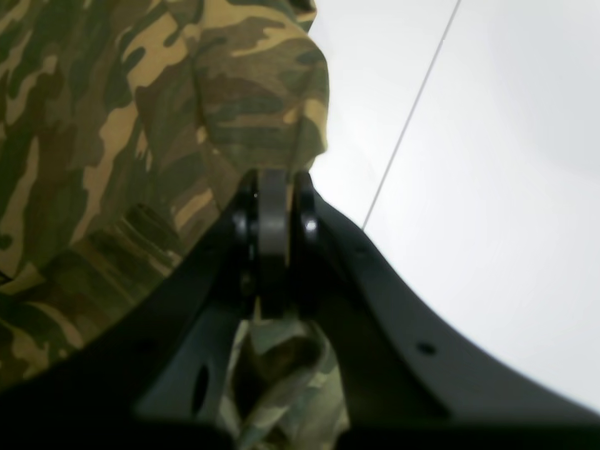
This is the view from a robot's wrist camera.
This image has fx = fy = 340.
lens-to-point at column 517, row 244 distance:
7.9 inches.
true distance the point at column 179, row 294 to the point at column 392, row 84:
7.2 inches.
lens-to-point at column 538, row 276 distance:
7.9 inches.
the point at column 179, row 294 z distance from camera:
2.7 inches.
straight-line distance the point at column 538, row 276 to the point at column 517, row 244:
0.9 inches.
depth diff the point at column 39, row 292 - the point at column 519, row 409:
5.4 inches.
